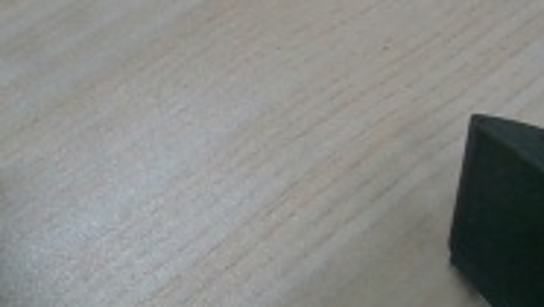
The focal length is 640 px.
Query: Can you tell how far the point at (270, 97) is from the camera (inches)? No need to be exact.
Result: 5 in.
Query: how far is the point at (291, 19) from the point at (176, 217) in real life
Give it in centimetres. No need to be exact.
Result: 5 cm.
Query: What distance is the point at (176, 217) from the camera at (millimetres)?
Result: 108 mm.
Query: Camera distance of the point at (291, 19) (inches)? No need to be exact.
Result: 5 in.
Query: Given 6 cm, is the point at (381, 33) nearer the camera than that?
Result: No.
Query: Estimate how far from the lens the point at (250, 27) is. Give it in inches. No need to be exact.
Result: 5 in.
